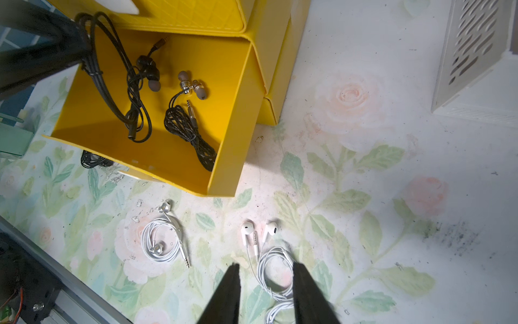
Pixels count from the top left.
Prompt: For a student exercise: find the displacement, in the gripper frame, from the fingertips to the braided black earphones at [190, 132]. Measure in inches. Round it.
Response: Left: 3 in, then up: 1 in, then forward: 5 in.

